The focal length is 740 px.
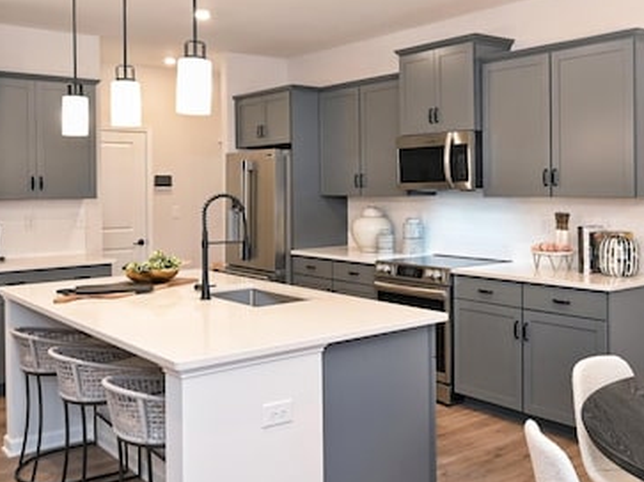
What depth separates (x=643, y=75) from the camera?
12.8 feet

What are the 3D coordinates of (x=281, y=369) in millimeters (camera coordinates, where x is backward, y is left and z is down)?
(-2592, 134, 434)

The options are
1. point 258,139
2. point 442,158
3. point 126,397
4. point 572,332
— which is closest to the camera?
point 126,397

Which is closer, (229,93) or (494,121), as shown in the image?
(494,121)

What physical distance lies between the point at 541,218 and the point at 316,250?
6.78ft

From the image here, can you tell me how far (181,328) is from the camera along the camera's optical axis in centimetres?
281

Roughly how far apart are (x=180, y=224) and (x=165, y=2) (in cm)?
347

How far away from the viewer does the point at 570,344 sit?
3.99 meters

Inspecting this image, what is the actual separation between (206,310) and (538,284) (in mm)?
1930

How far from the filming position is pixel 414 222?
18.7ft

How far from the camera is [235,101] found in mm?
6868

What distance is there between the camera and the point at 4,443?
171 inches

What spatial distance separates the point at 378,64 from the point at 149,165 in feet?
9.41

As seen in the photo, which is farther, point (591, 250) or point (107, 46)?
point (107, 46)

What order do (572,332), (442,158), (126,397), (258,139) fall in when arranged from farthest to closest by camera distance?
(258,139), (442,158), (572,332), (126,397)

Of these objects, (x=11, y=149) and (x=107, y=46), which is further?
(x=107, y=46)

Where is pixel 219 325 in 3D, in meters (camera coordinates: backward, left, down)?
(-2.86, 0.38, 0.31)

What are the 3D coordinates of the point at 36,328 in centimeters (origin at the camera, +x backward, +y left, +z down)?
(-402, 146, 44)

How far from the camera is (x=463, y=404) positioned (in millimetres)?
4784

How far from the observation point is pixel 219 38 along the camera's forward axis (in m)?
6.14

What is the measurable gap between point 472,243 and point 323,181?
1578 millimetres

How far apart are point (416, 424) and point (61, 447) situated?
2.20 m

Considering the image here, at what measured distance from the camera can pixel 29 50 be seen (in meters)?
5.78
